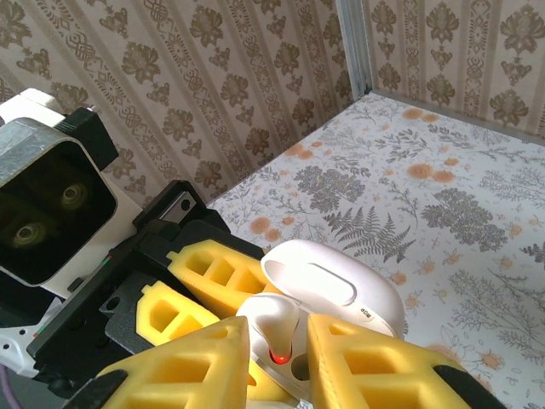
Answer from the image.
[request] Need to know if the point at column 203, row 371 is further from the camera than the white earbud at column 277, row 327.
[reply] no
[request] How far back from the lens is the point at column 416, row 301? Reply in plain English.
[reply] Somewhere near 43.8 cm.
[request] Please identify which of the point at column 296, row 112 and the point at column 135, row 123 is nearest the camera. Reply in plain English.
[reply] the point at column 135, row 123
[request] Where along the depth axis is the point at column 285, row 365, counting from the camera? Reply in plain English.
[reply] Approximately 9.5 cm.
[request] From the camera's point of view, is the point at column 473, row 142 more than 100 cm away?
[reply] no
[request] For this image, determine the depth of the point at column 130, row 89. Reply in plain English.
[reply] Close to 60.6 cm.
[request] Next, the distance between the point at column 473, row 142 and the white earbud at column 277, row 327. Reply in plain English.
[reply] Around 63.6 cm, point to point.
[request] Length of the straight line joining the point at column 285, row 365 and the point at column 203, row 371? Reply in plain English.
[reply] approx 3.1 cm
